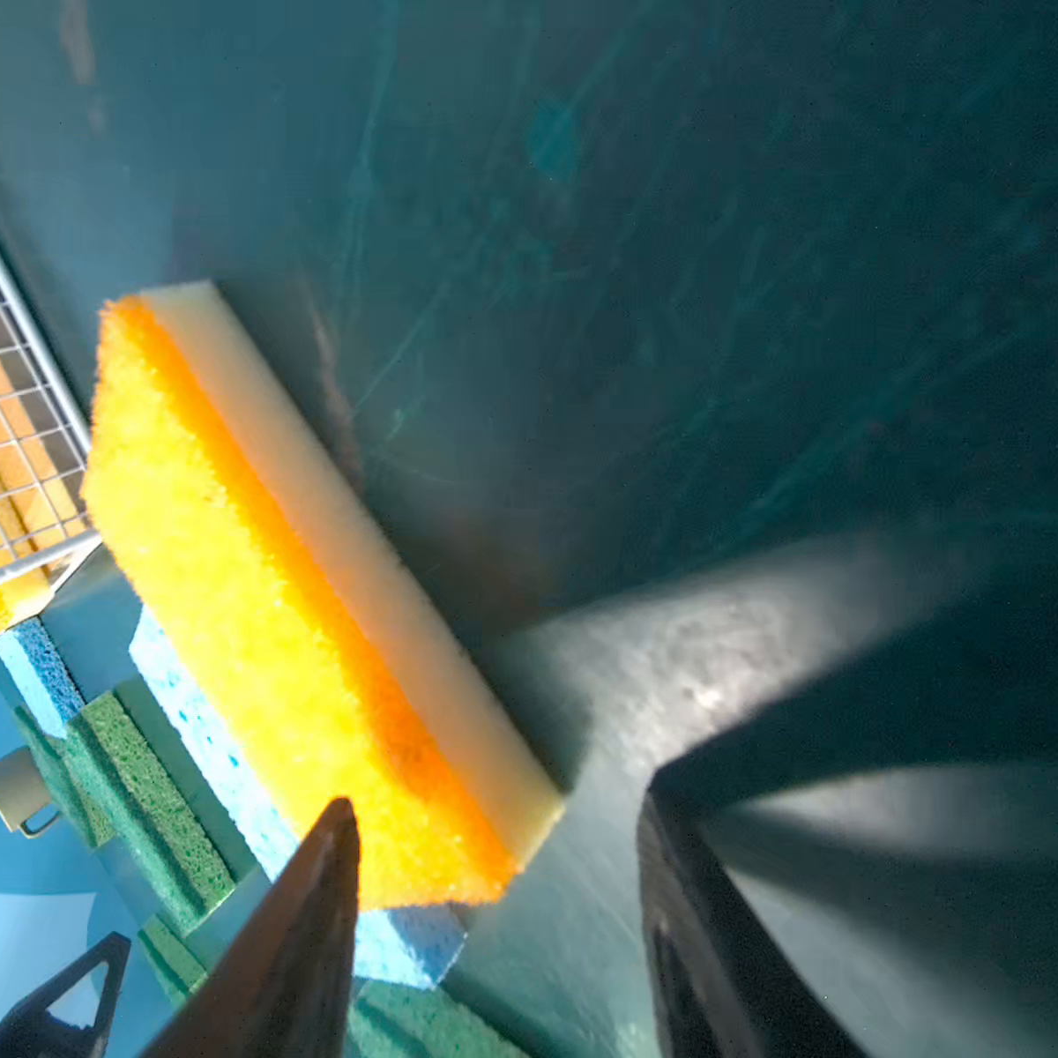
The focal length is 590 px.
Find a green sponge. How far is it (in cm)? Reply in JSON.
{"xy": [115, 765], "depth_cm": 30.0}
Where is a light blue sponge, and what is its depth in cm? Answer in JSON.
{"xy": [408, 942], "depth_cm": 14.3}
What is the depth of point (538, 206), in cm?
6.9
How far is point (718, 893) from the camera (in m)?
0.073
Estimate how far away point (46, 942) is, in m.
0.705
